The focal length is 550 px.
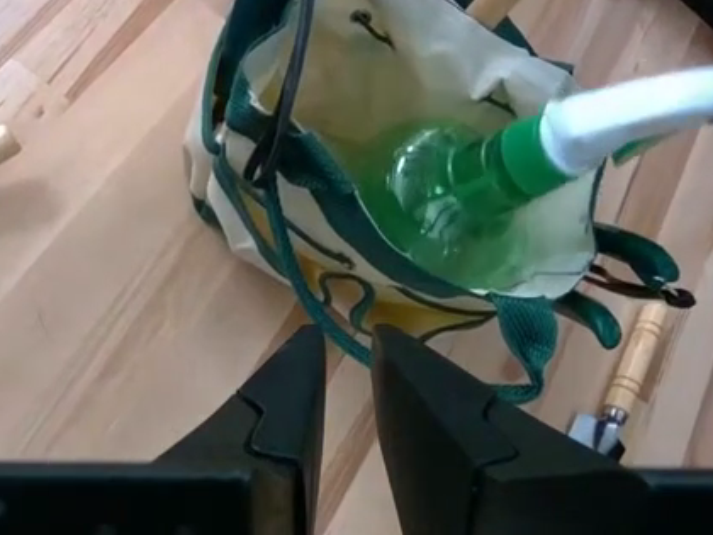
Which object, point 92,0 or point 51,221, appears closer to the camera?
point 51,221

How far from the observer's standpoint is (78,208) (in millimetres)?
297

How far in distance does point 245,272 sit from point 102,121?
124 mm

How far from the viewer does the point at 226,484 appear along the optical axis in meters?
0.03

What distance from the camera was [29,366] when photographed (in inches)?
10.66

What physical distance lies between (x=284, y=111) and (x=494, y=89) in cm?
11.8

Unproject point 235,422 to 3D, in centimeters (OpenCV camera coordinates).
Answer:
(-1.5, 1.9, 6.6)

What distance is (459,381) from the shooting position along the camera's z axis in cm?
8.0

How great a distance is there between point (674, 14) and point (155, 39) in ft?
1.60

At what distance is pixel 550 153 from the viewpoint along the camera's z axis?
19.4cm

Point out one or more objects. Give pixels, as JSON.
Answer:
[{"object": "clear green spray bottle", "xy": [450, 191]}]

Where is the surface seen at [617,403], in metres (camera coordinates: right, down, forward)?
(0.184, 0.097, 0.412)

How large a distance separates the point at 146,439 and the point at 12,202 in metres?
0.15

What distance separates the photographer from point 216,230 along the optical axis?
32.4 cm

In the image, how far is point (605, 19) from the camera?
1.670 feet

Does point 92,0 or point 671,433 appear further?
point 671,433

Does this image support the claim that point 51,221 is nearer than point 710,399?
Yes

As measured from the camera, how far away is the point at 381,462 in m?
0.34
